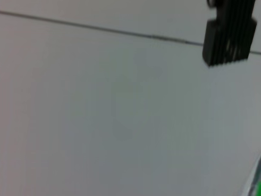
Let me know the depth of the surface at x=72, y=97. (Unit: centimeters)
38.5 centimeters

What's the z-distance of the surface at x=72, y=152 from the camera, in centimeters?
37.2 centimeters

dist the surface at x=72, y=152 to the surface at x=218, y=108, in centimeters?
18.2 centimeters

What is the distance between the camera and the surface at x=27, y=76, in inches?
15.2 inches

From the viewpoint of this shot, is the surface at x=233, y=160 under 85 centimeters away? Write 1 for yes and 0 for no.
1

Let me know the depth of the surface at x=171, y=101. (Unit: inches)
15.5 inches

